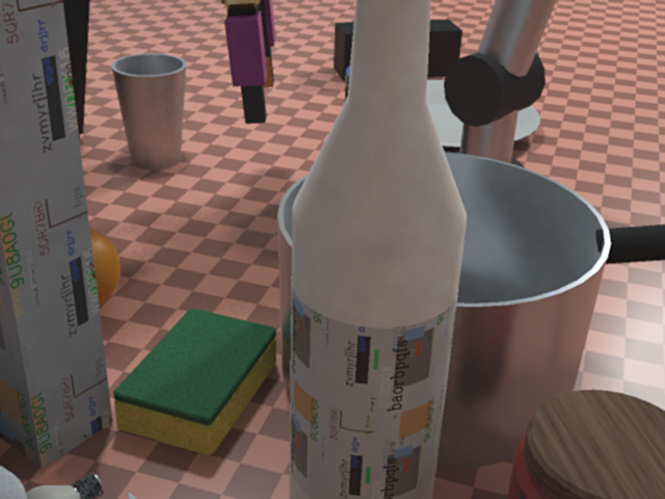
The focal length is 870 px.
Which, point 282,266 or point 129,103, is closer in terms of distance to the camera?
point 282,266

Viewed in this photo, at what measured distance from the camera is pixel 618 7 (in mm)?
1466

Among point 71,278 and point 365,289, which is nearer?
point 365,289

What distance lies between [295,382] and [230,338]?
0.159 meters

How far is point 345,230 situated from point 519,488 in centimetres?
14.6

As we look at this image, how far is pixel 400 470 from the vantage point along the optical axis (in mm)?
412

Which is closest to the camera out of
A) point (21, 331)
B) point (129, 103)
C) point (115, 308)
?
point (21, 331)

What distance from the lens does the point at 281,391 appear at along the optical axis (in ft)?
1.851

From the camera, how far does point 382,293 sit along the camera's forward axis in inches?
14.14

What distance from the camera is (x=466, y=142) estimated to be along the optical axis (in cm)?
77.7

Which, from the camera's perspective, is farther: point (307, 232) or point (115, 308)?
point (115, 308)

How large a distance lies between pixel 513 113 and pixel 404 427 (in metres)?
0.428

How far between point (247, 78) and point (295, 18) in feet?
2.227

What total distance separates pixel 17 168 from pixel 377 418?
0.677 feet

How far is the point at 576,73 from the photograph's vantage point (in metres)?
1.154

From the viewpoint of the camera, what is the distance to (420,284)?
0.361m

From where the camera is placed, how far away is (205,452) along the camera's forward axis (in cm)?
50.8

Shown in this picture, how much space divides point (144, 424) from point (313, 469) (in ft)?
0.454

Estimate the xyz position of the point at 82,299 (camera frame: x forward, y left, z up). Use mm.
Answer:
(478, 137, -28)

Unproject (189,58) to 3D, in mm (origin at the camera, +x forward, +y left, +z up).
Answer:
(1153, 188, 251)

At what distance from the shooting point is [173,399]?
0.508 m

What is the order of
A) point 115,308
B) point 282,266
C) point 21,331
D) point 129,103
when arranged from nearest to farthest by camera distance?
point 21,331 < point 282,266 < point 115,308 < point 129,103

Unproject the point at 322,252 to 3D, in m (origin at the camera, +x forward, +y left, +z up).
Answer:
(0.360, 0.004, -0.001)
